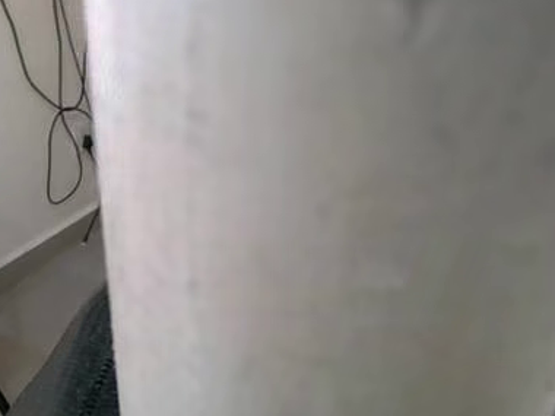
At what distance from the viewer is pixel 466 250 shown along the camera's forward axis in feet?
0.17

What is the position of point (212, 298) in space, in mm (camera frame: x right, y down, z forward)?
(-6, 8, 54)

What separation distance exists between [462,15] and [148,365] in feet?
0.14

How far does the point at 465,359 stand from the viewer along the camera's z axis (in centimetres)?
5.6

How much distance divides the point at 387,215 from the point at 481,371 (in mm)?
19

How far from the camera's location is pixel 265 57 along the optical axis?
48 millimetres

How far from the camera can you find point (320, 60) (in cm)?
4.7

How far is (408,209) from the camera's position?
0.167 ft

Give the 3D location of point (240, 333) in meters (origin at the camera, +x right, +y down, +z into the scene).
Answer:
(-0.003, 0.012, 0.055)

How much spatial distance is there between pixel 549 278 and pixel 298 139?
2.6 centimetres

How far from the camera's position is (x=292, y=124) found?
0.160ft

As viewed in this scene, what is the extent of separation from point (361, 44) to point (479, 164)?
14 mm

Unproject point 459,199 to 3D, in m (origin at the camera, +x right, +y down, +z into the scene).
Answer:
(0.015, -0.001, 0.051)

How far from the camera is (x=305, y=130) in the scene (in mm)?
49

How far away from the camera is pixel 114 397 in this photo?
0.07 m

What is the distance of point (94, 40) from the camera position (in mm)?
56
